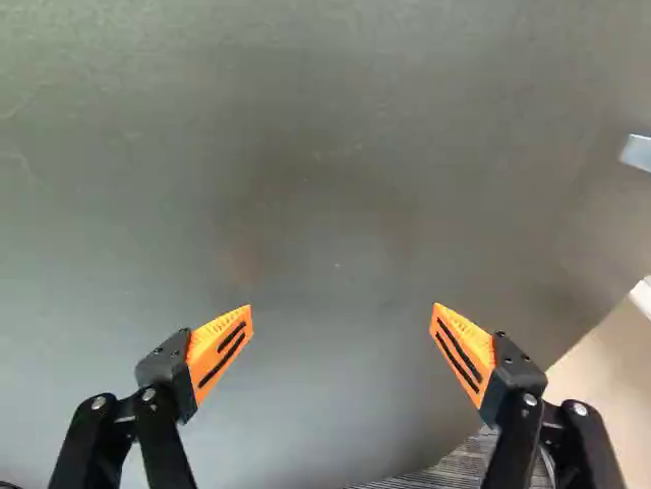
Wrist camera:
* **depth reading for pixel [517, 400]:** 4 inches
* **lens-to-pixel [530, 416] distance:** 4 inches
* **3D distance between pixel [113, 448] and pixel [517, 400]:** 7 inches
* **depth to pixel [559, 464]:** 4 inches
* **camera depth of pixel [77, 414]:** 4 inches
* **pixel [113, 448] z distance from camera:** 4 inches
